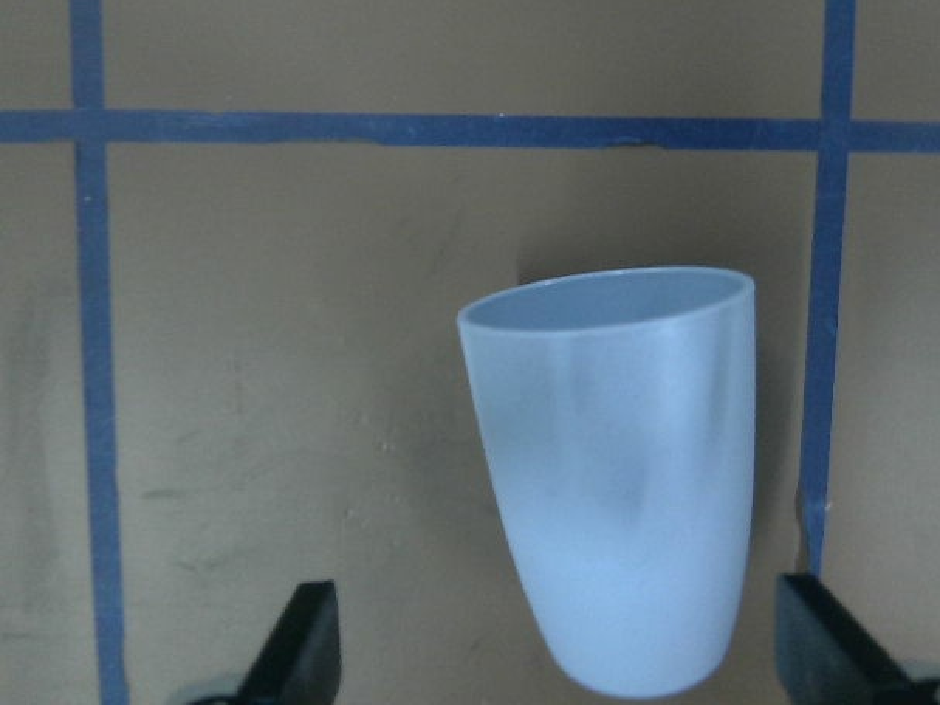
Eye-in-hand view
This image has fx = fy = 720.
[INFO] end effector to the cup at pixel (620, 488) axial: 1.2 cm
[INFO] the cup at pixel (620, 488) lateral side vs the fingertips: right
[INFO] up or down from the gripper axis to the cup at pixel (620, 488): up
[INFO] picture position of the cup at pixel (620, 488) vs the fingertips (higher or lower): higher
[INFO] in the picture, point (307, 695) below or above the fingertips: below
